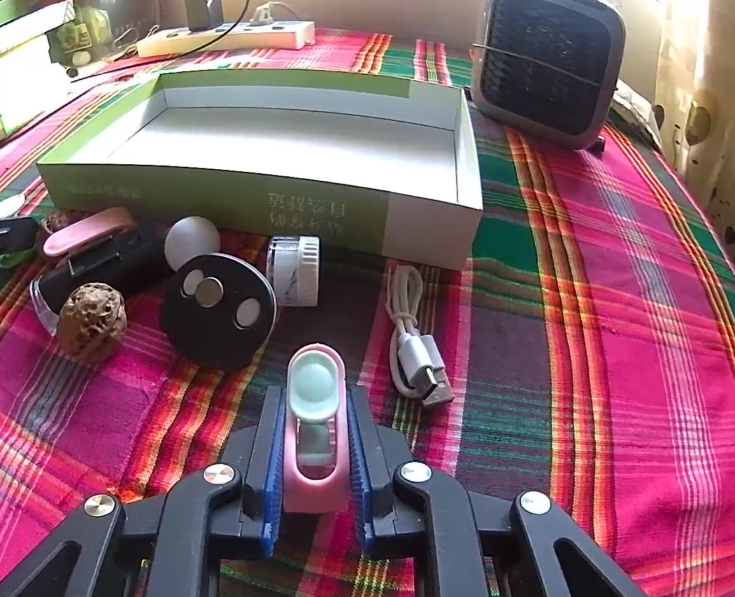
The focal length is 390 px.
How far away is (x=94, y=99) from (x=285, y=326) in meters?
0.38

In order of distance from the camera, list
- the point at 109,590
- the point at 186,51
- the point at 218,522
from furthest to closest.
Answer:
the point at 186,51 > the point at 218,522 > the point at 109,590

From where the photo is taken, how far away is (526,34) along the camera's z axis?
0.23 metres

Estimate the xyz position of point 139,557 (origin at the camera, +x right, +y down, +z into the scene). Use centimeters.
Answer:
(-4.3, 5.2, 5.5)

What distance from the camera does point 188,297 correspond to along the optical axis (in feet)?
0.44

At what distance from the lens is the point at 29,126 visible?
278 mm

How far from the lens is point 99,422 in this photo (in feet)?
0.37

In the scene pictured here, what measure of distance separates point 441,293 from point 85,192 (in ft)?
0.64

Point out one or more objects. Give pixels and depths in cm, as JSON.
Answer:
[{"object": "white ball", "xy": [192, 242], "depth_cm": 14.8}, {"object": "charger", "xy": [204, 9], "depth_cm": 39.0}, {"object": "white jar", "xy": [295, 271], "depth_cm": 13.9}, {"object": "walnut", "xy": [92, 322], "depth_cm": 11.5}, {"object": "black disc", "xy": [219, 312], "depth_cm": 13.0}, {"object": "grey fan heater", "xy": [550, 58], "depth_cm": 23.0}]

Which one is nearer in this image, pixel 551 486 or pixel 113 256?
pixel 551 486

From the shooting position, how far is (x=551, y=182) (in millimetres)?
241

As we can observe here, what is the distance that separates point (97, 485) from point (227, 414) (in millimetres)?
55

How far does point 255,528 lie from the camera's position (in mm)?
64

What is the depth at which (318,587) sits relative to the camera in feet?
0.30

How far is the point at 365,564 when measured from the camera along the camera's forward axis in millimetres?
97

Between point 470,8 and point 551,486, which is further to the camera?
point 470,8

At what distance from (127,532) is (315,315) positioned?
109 mm

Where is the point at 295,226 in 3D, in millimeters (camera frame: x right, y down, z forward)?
(-32, -32, 170)
